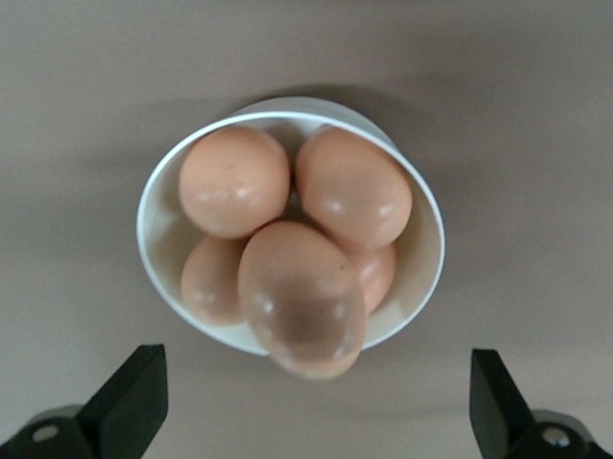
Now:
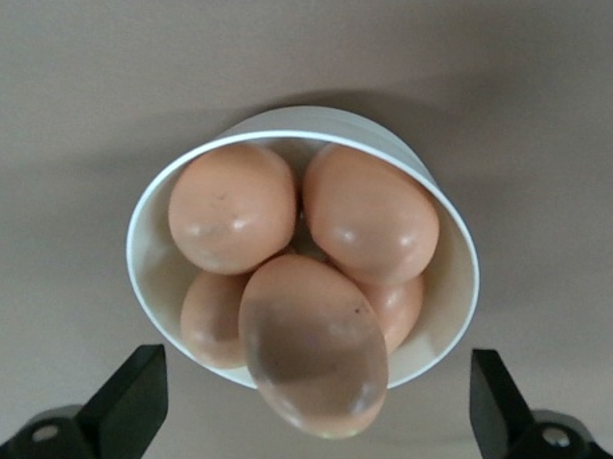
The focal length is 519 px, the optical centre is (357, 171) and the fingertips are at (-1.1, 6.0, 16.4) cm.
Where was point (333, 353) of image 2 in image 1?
[320, 304]
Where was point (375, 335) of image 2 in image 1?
[356, 290]
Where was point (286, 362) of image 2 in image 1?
[280, 312]
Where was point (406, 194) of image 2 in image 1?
[385, 170]
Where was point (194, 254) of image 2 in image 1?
[201, 218]
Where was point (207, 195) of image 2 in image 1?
[217, 165]
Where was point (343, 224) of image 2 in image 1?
[332, 195]
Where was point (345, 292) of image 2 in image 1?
[331, 253]
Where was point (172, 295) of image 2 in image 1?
[174, 262]
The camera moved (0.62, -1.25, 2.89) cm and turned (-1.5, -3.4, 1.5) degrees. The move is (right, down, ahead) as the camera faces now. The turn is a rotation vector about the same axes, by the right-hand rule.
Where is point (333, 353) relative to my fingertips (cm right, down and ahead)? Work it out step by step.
Same point in image 1: (320, 304)
Lens distortion: small
Without the rotation = (320, 304) rotated by (1.5, 3.4, -1.5) degrees = (354, 290)
Disparity in y = 290 - 353 = -63 px
Pixels from centre = 290 - 171 = 119 px
Depth = (focal length * move down - pixels from centre * move ahead) / disparity = (519 * (-1.25) - 119 * 2.89) / (-63) = (-648.75 - 343.91) / (-63) = -992.66 / (-63) = 15.8 cm
Right of the camera = (x - centre x) * depth / focal length = (333 - 357) * 15.8 / 519 = -0.7 cm
Down from the camera = (y - centre y) * depth / focal length = (353 - 171) * 15.8 / 519 = 5.5 cm
Offset = (right, down, depth) - fingertips = (-0.7, 5.5, 15.8) - (-1.1, 6.0, 16.4) = (0.4, -0.5, -0.6) cm
Between the fingers? yes
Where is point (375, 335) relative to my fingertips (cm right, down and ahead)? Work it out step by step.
Same point in image 1: (356, 290)
Lens distortion: small
Without the rotation = (356, 290) rotated by (1.5, 3.4, -1.5) degrees = (390, 276)
Disparity in y = 276 - 335 = -59 px
Pixels from centre = 276 - 171 = 105 px
Depth = (focal length * move down - pixels from centre * move ahead) / disparity = (519 * (-1.25) - 105 * 2.89) / (-59) = (-648.75 - 303.45) / (-59) = -952.2 / (-59) = 16.1 cm
Right of the camera = (x - centre x) * depth / focal length = (375 - 357) * 16.1 / 519 = 0.6 cm
Down from the camera = (y - centre y) * depth / focal length = (335 - 171) * 16.1 / 519 = 5.1 cm
Offset = (right, down, depth) - fingertips = (0.6, 5.1, 16.1) - (-1.1, 6.0, 16.4) = (1.7, -0.9, -0.3) cm
Between the fingers? yes
